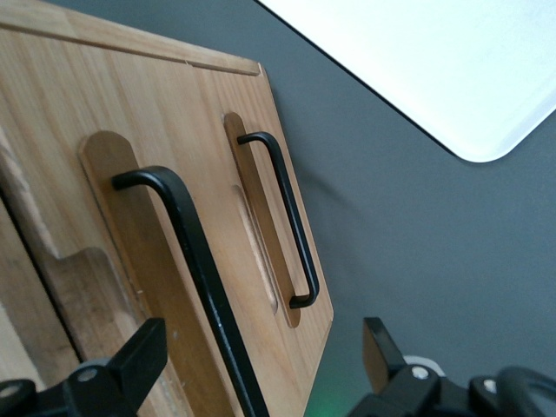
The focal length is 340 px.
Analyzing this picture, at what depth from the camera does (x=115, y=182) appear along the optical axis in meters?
0.152

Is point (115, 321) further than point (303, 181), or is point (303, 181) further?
point (303, 181)

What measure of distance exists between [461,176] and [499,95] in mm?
88

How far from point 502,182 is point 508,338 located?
0.194 metres

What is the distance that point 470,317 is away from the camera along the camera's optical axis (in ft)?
1.340

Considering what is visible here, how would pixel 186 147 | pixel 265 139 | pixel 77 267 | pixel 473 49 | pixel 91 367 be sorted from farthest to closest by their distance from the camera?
pixel 473 49 > pixel 265 139 > pixel 186 147 > pixel 77 267 > pixel 91 367

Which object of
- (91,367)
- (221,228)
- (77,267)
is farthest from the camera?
(221,228)

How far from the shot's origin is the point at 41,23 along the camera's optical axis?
139mm

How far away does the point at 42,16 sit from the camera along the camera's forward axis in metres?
0.140

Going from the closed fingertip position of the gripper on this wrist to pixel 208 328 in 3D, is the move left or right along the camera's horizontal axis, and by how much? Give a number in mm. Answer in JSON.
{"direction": "left", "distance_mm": 32}

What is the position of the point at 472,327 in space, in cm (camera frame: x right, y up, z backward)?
(23.6, -14.7, -41.1)

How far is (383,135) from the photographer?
1.242 ft

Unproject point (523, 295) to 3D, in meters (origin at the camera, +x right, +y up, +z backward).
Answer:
(0.277, -0.100, -0.380)

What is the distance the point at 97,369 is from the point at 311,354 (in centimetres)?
28.6

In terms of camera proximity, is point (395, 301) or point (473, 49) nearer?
point (473, 49)

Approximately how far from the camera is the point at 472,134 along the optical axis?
346 mm

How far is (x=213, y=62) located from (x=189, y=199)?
7.10 inches

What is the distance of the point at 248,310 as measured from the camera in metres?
0.250

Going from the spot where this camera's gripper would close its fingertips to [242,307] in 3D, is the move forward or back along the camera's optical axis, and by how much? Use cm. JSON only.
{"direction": "forward", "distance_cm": 8.7}

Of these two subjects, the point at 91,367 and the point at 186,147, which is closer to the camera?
the point at 91,367

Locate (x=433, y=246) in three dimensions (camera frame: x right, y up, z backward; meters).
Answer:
(0.180, -0.045, -0.397)

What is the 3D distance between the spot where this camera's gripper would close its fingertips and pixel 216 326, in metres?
0.020

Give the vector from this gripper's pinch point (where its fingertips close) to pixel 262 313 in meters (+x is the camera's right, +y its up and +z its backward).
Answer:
(-0.006, -0.031, -0.115)

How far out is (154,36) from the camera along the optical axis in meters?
0.212

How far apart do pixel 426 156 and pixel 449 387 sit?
0.316 metres

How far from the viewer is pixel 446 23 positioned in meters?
0.325

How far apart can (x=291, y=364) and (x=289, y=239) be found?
11.8cm
